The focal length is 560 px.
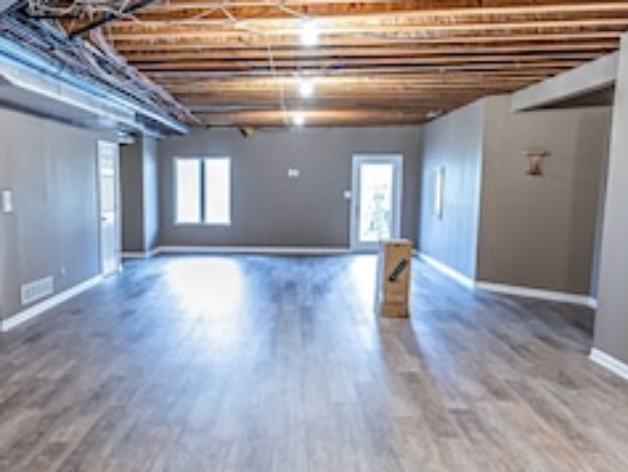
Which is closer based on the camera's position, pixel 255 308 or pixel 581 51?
pixel 581 51

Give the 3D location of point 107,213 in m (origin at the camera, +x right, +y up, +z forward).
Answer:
(-2.84, 0.28, 7.16)

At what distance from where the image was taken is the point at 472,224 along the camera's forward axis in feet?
23.0

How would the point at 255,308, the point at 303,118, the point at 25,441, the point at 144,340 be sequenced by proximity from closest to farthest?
the point at 25,441 < the point at 144,340 < the point at 255,308 < the point at 303,118

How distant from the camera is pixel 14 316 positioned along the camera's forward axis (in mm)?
4748

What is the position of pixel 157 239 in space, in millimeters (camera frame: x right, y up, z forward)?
(-2801, -95, 9363)

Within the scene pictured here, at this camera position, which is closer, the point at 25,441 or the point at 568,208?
the point at 25,441

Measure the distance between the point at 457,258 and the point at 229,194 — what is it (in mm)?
3899

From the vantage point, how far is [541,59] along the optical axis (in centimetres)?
492

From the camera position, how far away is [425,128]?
9310mm

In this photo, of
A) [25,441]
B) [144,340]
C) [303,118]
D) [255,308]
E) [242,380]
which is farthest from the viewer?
[303,118]

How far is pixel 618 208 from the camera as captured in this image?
422 cm

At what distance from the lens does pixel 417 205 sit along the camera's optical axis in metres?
9.58

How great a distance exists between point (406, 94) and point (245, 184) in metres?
3.87

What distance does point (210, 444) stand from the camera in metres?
2.76

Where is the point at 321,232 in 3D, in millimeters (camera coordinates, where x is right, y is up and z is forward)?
(12, 36, 9557)

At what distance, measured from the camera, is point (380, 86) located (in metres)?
5.78

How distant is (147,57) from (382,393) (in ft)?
9.68

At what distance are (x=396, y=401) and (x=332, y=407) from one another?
41cm

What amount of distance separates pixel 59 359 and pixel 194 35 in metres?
2.53

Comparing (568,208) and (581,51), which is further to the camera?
(568,208)

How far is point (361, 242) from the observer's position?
972 cm

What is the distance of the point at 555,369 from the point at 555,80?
2.85 meters
